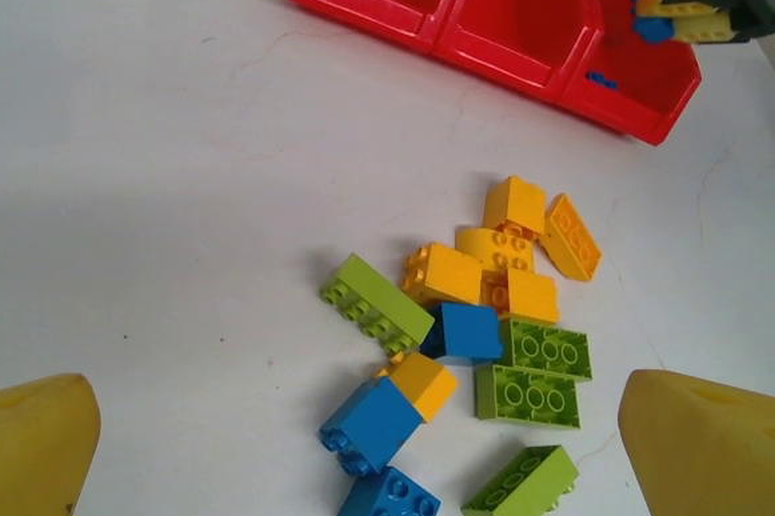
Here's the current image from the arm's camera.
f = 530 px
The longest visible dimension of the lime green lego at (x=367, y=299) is 6.3 cm.
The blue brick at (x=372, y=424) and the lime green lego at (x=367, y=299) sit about 6.7 cm from each other.
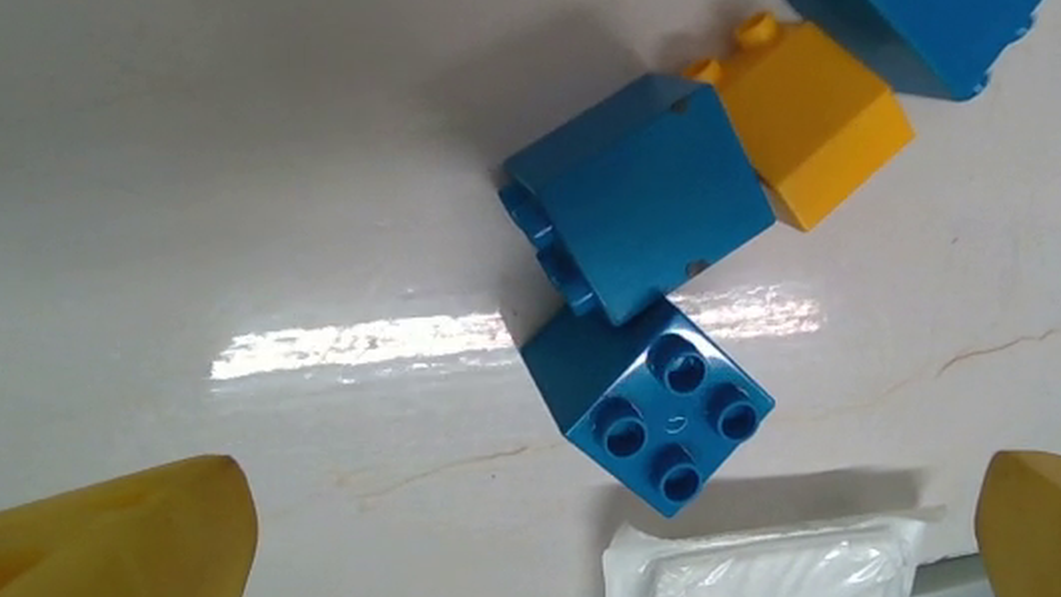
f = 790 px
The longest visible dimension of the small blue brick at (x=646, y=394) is 4.5 cm.
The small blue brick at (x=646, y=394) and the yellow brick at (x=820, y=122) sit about 6.2 cm from each other.
